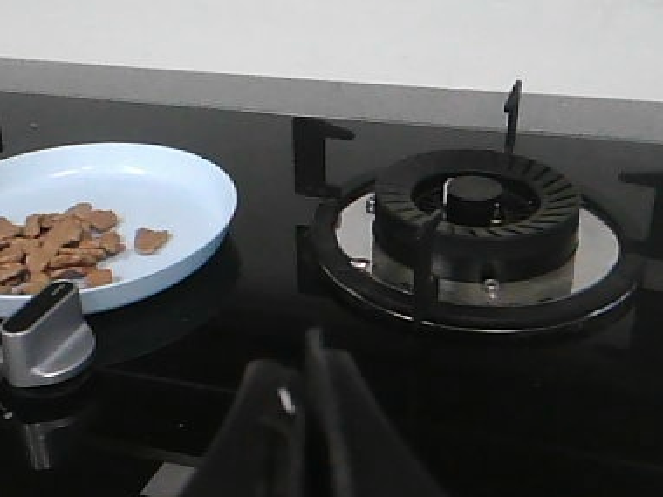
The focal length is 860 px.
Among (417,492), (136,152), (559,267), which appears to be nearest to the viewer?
(417,492)

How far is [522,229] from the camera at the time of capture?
432 mm

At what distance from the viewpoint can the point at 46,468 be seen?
334 mm

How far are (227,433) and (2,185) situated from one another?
1.569 feet

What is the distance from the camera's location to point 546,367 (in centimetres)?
38.6

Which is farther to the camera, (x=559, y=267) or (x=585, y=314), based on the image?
(x=559, y=267)

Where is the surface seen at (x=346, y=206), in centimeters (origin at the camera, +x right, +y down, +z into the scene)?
(0.9, -2.4, 50.1)

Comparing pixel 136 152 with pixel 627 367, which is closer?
pixel 627 367

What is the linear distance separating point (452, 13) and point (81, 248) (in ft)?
1.270

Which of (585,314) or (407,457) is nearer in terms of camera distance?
(407,457)

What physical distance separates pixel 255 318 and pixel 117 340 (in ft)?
0.217

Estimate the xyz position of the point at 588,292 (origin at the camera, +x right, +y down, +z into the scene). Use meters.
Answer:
(0.122, 0.020, 0.421)

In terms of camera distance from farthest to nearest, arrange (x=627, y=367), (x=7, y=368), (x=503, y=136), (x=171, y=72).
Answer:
(x=171, y=72) → (x=503, y=136) → (x=627, y=367) → (x=7, y=368)

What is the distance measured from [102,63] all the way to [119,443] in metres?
0.537

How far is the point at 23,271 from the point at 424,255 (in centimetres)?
20.2

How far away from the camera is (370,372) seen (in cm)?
38.3

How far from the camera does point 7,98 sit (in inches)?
28.12

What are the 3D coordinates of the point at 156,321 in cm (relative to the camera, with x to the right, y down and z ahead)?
(-8.5, 3.5, 41.6)

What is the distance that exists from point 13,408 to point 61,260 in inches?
3.90

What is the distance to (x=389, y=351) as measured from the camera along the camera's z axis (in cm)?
39.6

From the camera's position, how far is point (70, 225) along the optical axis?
1.549 feet

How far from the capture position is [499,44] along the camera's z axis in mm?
703

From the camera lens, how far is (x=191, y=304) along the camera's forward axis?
16.92 inches
